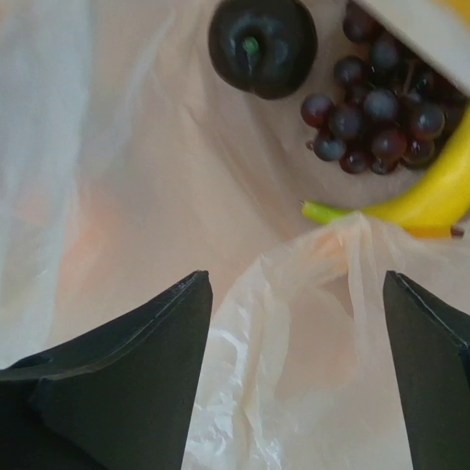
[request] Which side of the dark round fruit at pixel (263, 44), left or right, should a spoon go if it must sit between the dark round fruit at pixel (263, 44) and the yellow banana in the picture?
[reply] right
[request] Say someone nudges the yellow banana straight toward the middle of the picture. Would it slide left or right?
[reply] left
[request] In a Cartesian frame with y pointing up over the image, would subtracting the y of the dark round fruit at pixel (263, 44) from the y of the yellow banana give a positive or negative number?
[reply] negative
